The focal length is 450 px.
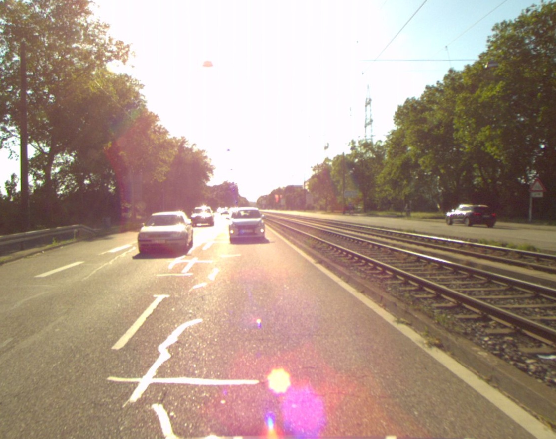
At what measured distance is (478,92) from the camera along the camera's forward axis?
4868 cm

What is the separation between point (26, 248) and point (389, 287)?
619 inches

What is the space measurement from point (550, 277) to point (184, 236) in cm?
1064

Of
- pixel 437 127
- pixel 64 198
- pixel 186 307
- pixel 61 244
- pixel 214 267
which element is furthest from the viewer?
pixel 437 127

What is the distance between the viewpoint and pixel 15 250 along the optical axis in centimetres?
1747

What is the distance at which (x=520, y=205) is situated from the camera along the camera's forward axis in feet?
146

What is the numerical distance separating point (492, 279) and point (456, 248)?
7.26 meters

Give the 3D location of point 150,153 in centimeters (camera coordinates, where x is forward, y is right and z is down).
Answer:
(5395, -1587, -811)

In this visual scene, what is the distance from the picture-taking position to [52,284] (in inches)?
389

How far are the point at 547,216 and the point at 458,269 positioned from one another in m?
33.9

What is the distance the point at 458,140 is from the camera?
47646 millimetres

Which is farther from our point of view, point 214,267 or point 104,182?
point 104,182

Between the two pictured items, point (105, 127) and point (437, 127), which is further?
point (437, 127)

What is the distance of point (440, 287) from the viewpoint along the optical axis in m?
9.33

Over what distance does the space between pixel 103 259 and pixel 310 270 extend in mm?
7286

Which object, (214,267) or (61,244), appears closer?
(214,267)

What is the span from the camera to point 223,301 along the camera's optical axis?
25.9 feet

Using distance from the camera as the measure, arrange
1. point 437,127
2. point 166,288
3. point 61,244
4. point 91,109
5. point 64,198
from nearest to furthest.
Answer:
point 166,288 < point 61,244 < point 91,109 < point 64,198 < point 437,127

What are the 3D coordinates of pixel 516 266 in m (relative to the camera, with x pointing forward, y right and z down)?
(12.39, 6.09, 1.22)

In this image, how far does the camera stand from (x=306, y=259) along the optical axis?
46.2 feet

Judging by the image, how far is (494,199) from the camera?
51.6 metres

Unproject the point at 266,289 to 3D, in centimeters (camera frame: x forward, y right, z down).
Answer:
(925, -29, 142)

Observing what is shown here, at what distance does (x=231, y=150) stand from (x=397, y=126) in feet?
106
